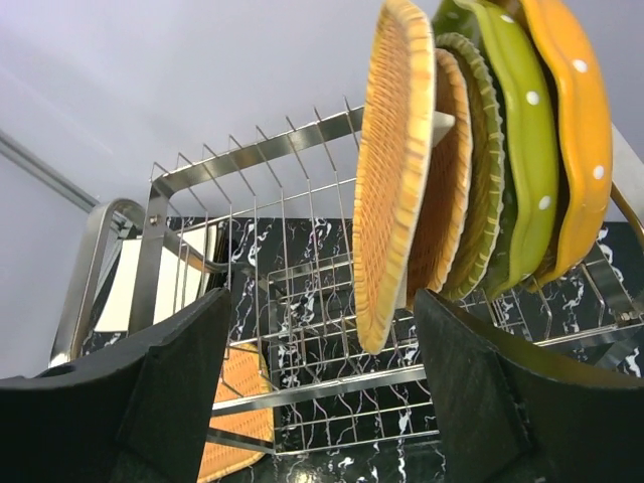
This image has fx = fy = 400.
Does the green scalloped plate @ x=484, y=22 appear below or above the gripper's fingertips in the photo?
above
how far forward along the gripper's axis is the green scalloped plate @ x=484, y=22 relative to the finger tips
12.0 cm
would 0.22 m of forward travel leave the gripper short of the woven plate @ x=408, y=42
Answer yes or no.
no
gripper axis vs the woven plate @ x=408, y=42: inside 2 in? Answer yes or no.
no
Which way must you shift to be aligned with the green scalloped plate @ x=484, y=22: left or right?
right
